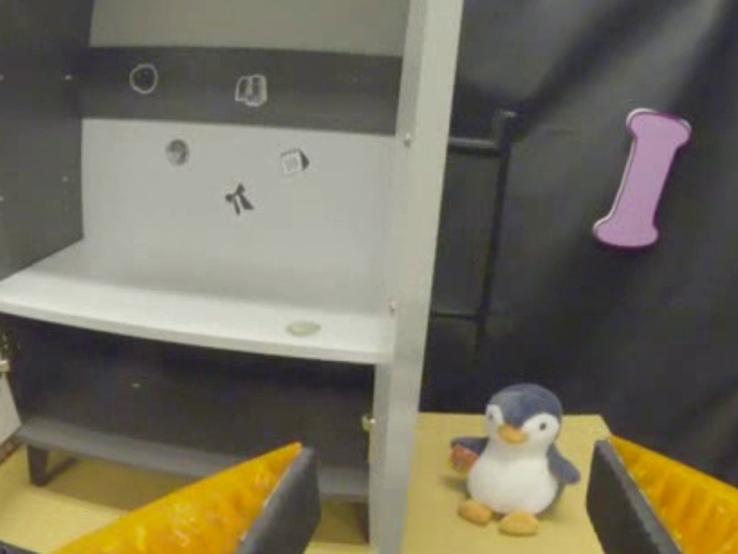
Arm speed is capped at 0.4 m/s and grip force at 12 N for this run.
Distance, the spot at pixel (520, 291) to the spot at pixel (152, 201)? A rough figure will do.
0.73 m.
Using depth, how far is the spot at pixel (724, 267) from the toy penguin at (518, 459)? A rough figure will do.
0.67 m.
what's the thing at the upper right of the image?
It's a purple shape like a capital letter I, on the black backdrop.
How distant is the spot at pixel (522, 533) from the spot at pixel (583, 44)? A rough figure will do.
0.97 m.
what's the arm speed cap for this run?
The arm speed cap is 0.4 m/s.
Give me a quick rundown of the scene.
An open cabinet with a white shelf and small stickers on its back panel stands on the left. To its right, a plush toy sits on a wooden surface in front of a black backdrop with a purple letter-like shape on it. Two orange gripper fingers with dark edges reach in from the bottom.
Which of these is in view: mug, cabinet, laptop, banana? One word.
Cabinet
